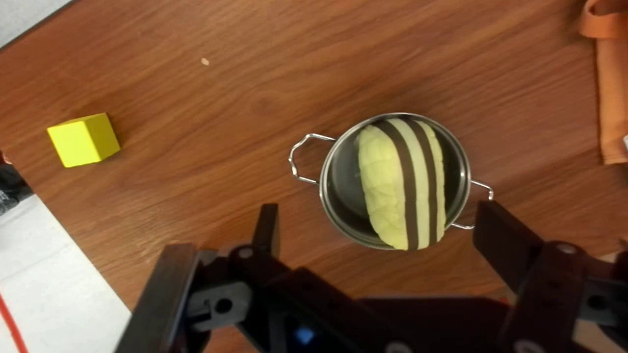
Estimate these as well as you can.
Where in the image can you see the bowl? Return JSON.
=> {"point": [344, 167]}
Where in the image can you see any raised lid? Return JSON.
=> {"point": null}
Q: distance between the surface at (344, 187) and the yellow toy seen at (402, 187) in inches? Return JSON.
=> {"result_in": 2.7}
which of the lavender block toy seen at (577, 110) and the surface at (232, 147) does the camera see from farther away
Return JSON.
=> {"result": null}
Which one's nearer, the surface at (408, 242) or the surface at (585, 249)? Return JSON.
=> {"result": "surface at (408, 242)"}
